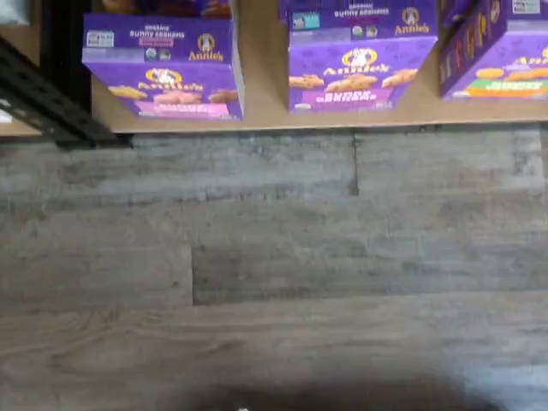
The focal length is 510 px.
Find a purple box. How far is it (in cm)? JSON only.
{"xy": [356, 59], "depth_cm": 51.1}
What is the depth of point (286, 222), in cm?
73.0
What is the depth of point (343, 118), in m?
0.68
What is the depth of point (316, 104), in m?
0.64
